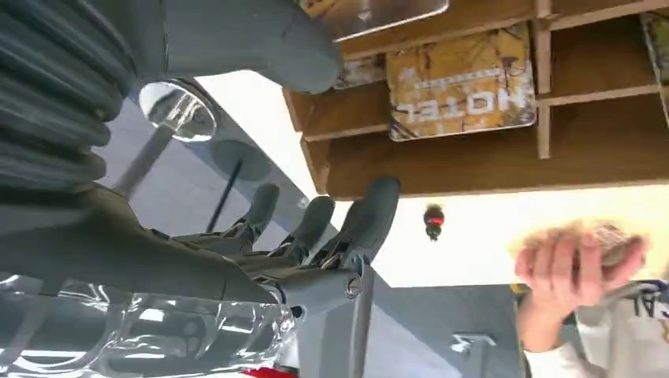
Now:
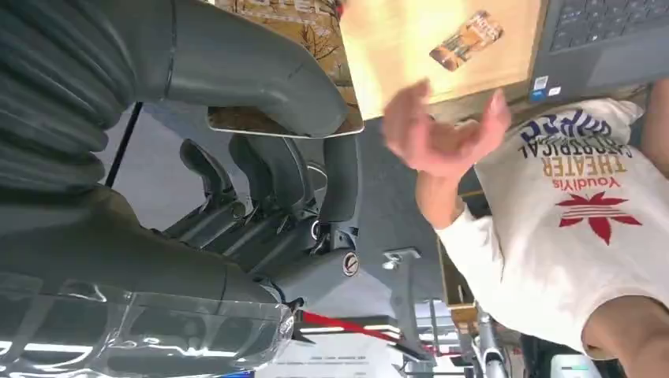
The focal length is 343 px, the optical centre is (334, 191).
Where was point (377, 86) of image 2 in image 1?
[474, 264]
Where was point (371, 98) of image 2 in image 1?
[466, 271]
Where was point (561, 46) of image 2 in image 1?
out of view
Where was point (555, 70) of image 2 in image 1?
out of view
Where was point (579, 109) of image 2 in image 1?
out of view
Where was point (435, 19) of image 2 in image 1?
[550, 226]
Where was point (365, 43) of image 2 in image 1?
[466, 236]
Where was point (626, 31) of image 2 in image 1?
out of view
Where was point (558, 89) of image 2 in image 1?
out of view
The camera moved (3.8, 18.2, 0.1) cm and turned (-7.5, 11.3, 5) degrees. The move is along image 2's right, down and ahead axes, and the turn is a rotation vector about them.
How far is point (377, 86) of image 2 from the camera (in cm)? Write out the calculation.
In image 1: (474, 264)
Lens distortion: small
Without the rotation = (474, 264) rotated by (7.5, -11.3, -5) degrees = (402, 207)
Parallax in y = 207 − 86 = 121 px
Pixels from centre = 207 − 191 = 16 px
Depth = (focal length × move down − pixels from centre × move ahead) ÷ parallax = (343 × 18.2 − 16 × 0.1) ÷ 121 = (6242.6 − 1.6) ÷ 121 = 6241 ÷ 121 = 51.6 cm
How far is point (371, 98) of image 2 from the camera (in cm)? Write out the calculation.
In image 1: (466, 271)
Lens distortion: small
Without the rotation = (466, 271) rotated by (7.5, -11.3, -5) degrees = (395, 214)
Parallax in y = 214 − 98 = 116 px
Pixels from centre = 214 − 191 = 23 px
Depth = (focal length × move down − pixels from centre × move ahead) ÷ parallax = (343 × 18.2 − 23 × 0.1) ÷ 116 = (6242.6 − 2.3) ÷ 116 = 6240.3 ÷ 116 = 53.8 cm
